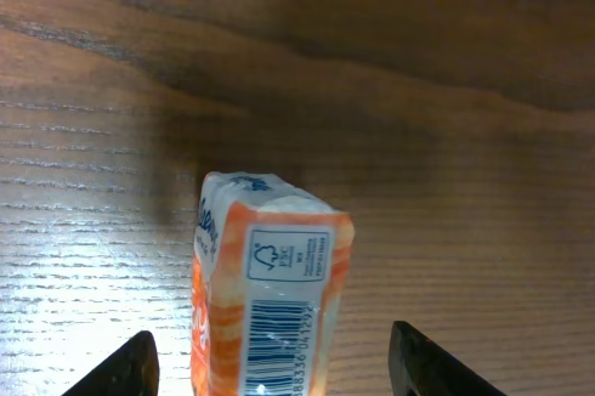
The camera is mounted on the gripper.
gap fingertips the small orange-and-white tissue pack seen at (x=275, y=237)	0.04 m.
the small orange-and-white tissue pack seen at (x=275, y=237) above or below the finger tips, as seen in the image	Above.
